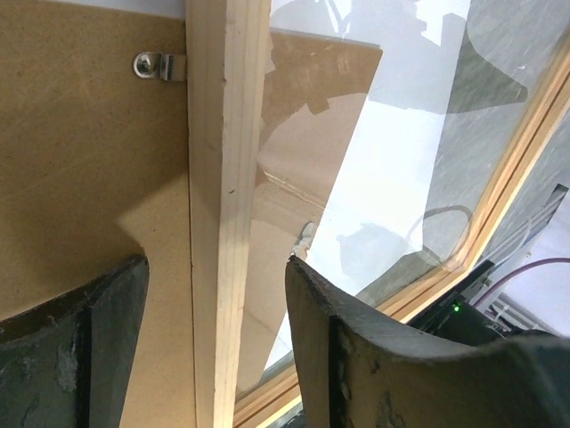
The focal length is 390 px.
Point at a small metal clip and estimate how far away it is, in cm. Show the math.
Pixel: (156, 64)
Edges: (133, 63), (185, 69)
Apparent span = sqrt((185 - 133)^2 + (69 - 63)^2) = 52 px
Real span ≈ 1.6 cm
Depth = focal length * real span / apparent span = 390 * 1.6 / 52 = 12.0 cm
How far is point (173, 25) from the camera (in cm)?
11.2
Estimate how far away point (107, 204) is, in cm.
13.1
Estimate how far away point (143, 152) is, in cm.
12.8
